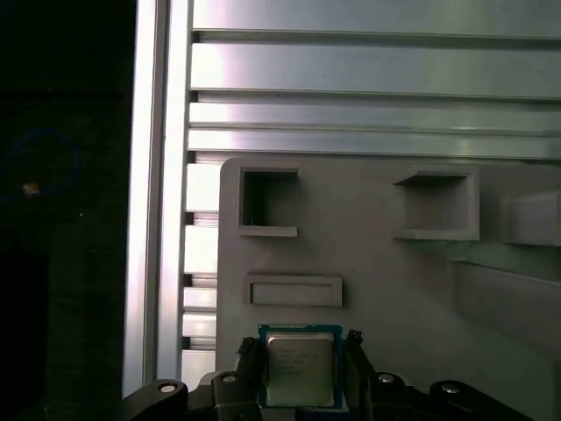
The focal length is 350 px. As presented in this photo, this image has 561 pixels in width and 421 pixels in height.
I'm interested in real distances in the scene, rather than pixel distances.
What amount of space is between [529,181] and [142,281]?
10.09 inches

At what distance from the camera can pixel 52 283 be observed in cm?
107.5

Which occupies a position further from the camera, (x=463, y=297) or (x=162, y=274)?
(x=162, y=274)

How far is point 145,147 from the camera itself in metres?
0.227

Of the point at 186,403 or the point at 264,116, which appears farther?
the point at 264,116

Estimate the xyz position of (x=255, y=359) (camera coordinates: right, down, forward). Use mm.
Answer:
(-9, 57, 137)

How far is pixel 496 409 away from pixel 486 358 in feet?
0.458

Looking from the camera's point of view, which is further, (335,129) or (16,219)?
(16,219)

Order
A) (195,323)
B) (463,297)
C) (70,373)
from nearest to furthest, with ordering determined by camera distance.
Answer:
(463,297), (195,323), (70,373)

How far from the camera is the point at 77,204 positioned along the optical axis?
1.086 meters

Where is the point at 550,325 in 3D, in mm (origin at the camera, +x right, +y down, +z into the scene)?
(105, 43, 132)

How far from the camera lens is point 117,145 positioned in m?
1.089

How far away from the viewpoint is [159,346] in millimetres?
225

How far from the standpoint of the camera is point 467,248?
0.711 feet

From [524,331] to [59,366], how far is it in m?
1.279

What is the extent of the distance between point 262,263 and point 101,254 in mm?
1021

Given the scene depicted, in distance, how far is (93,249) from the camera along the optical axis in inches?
42.46

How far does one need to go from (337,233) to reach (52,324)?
46.29 inches

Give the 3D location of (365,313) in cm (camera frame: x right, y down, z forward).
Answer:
(5.4, 6.1, 21.6)

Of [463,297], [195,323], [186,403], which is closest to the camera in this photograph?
[186,403]

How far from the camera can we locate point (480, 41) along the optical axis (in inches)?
9.01

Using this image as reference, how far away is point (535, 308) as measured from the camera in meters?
0.141

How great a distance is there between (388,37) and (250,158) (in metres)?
0.123
